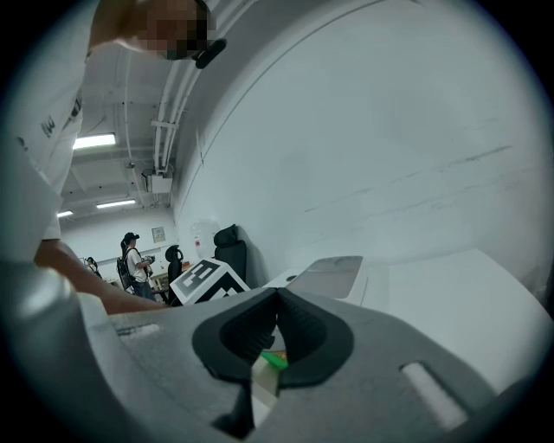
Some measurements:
Checking: how far is the spot at pixel [219, 162] from my camera right now? Measure in cm. Format: JSON
Answer:
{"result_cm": 120.4}
How far away from the viewer does the spot at pixel [197, 240] sit? Measure in cm. Format: JSON
Answer:
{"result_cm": 130.6}
I'd like to know which is nearer the camera: the spot at pixel [323, 171] or the spot at pixel [161, 217]. Format: JSON
Answer:
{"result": "spot at pixel [323, 171]"}
What's the camera's distance to the spot at pixel [266, 170]? Measure in cm. Format: JSON
Answer:
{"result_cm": 80.3}
What distance is the spot at pixel [339, 222] from the camera at? Measure in cm. Format: JSON
Answer:
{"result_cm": 55.3}
camera to the spot at pixel [375, 230] distance pls
Measure in cm. Format: JSON
Answer:
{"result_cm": 45.4}
